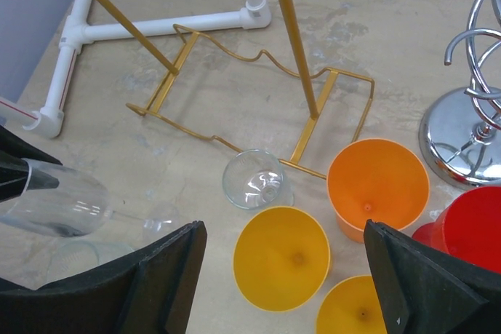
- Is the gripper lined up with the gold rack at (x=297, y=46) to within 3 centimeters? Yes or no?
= Yes.
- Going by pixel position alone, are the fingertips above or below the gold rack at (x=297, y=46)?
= Below.
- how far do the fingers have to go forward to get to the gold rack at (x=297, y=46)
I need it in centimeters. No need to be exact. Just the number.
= 18
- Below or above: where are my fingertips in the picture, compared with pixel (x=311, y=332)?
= Above.
